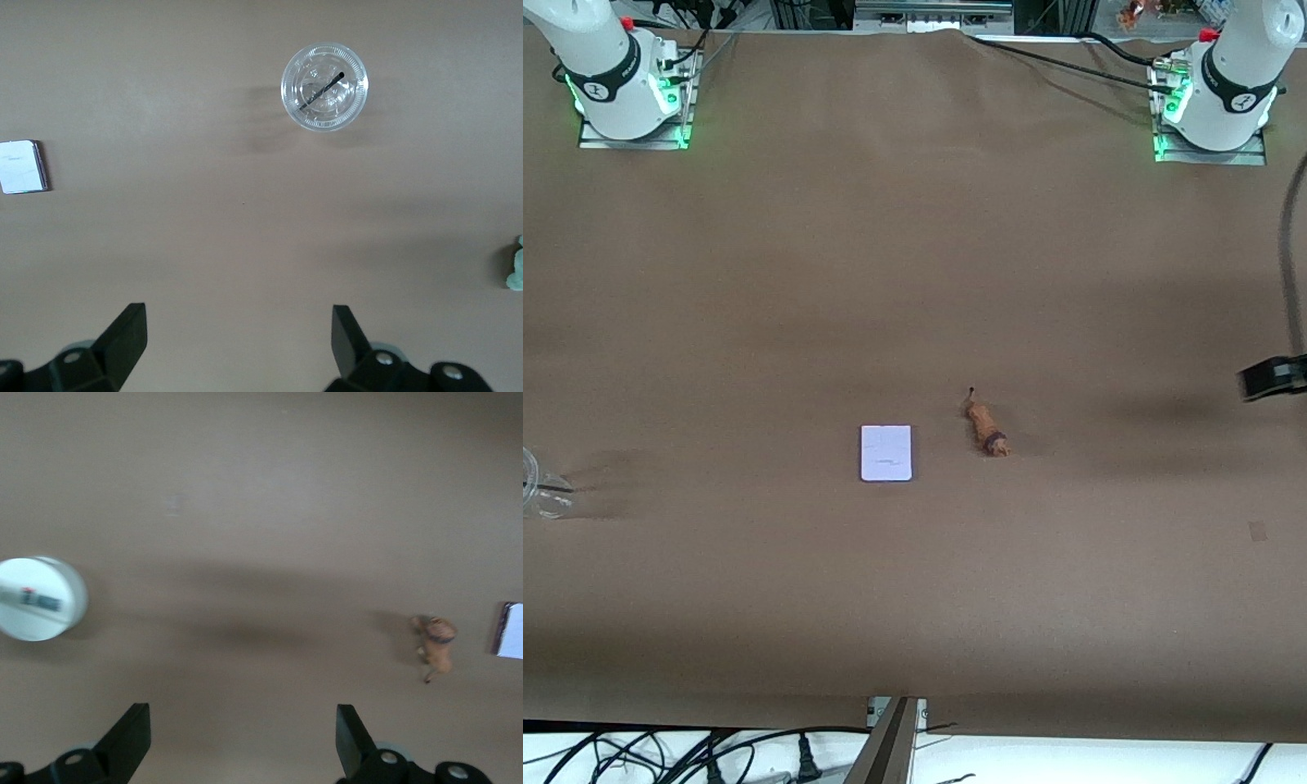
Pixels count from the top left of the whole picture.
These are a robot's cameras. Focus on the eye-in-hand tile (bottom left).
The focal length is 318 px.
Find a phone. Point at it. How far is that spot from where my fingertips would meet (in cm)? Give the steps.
Where the fingertips would meet: pixel (243, 711), depth ≈ 16.4 cm
Phone: pixel (510, 631), depth ≈ 48.1 cm
Ahead = object depth − fingertip depth = 48.1 − 16.4 = 31.7 cm
Right of the fingertips ≈ 38.8 cm
Down from the fingertips ≈ -0.2 cm
Straight-line distance = √(ahead² + right² + down²) = √(31.7² + 38.8² + (-0.2)²) = 50.1 cm
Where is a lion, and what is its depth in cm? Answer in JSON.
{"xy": [438, 641], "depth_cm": 43.1}
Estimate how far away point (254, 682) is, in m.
0.500
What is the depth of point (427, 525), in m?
0.451
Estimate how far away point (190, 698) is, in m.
0.504
